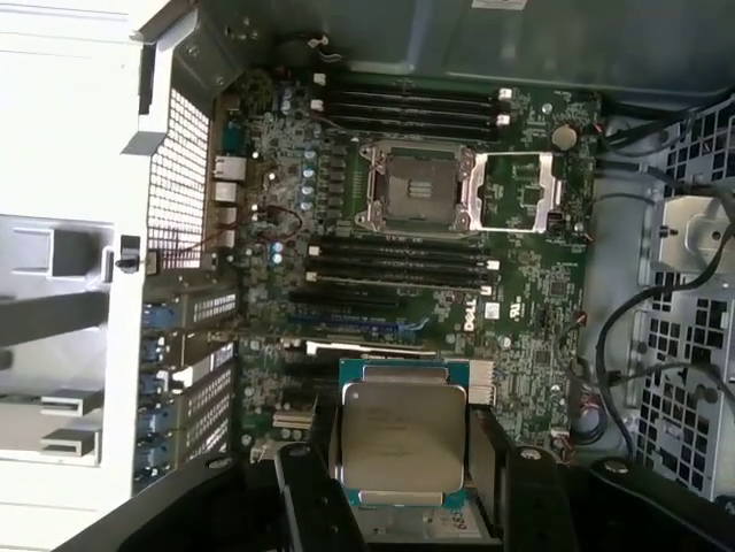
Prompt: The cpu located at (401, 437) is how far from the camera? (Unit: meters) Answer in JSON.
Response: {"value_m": 0.158}

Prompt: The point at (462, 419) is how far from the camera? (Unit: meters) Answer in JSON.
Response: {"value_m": 0.157}

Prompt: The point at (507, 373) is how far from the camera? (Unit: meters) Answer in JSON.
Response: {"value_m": 0.383}

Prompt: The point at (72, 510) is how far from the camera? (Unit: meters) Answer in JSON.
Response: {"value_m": 0.418}

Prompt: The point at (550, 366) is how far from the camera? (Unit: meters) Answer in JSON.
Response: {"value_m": 0.383}

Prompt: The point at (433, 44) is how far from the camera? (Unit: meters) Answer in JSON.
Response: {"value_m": 0.318}

